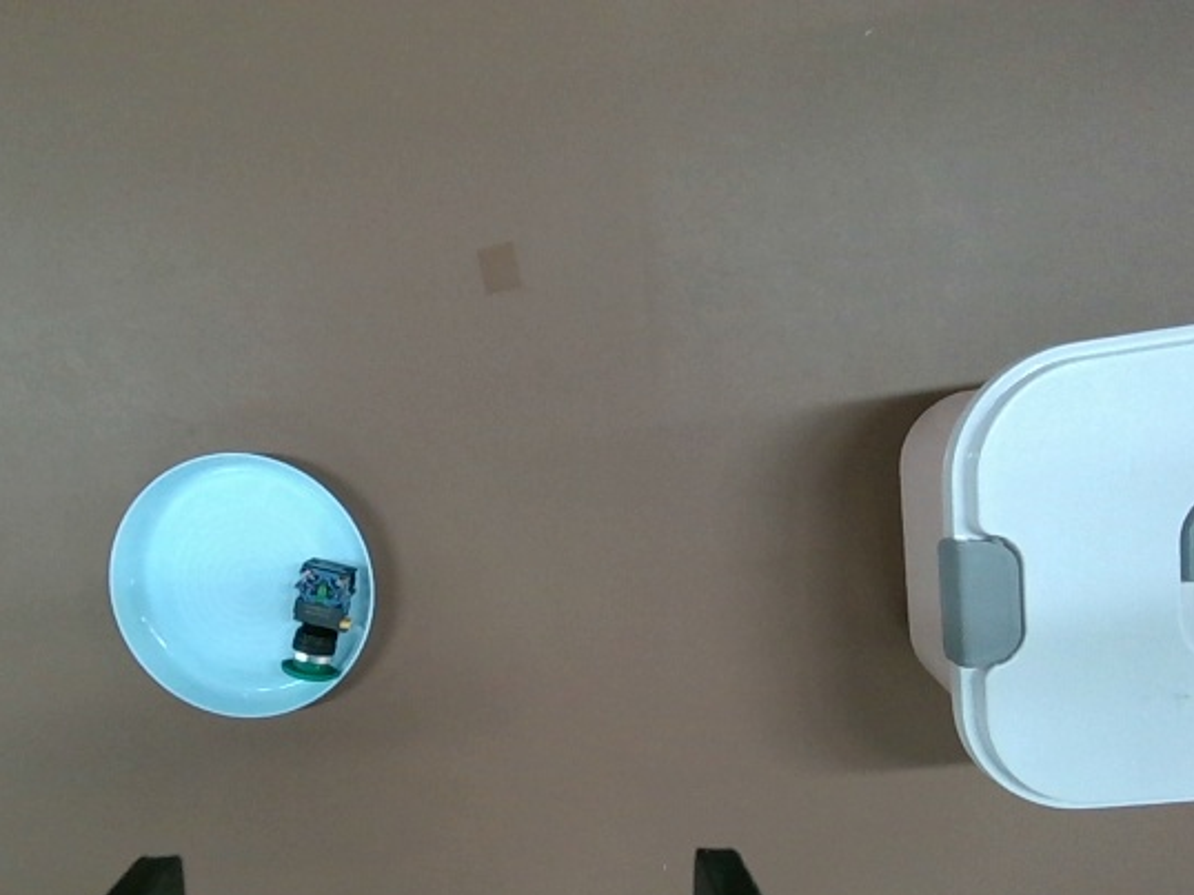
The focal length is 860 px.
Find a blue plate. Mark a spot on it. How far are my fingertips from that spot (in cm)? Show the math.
Where the fingertips would meet: at (445, 868), depth ≈ 16.4 cm
Blue plate: at (214, 542), depth ≈ 59.7 cm
Forward = object depth − fingertip depth = 59.7 − 16.4 = 43.3 cm
Right of the fingertips ≈ -18.8 cm
Down from the fingertips ≈ -6.2 cm
Straight-line distance = √(forward² + right² + down²) = √(43.3² + (-18.8)² + (-6.2)²) = 47.6 cm
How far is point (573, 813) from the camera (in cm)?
61.6
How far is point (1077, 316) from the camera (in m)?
0.54
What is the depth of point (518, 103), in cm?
54.3
